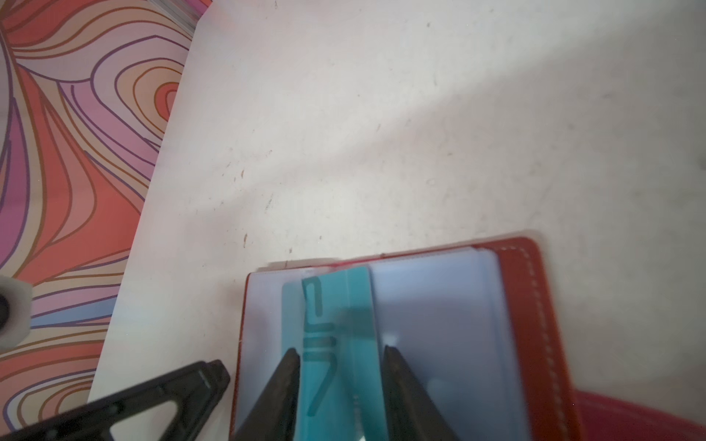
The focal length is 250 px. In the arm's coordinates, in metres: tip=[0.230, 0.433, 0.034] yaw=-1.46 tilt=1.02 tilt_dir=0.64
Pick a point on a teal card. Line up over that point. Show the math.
Teal card: pixel (335, 306)
Where the gripper would land: (350, 357)
Offset right in the picture ≈ -0.007 m
Offset up in the picture ≈ 0.019 m
Picture right, in the arm's axes = (cos(yaw), sin(yaw)) = (cos(-1.46), sin(-1.46)) = (0.111, -0.994)
Picture up, in the arm's axes = (-sin(yaw), cos(yaw)) = (0.994, 0.111)
Move = offset right * picture right + offset up * picture up = -0.007 * (0.111, -0.994) + 0.019 * (0.994, 0.111) = (0.018, 0.009) m
Goal = tip + move = (0.230, 0.433) + (0.018, 0.009) = (0.248, 0.442) m
Length of the move = sqrt(0.018^2 + 0.009^2) = 0.02012 m
Lined up before moving (within 0.02 m)? 0.02012 >= 0.02, so no
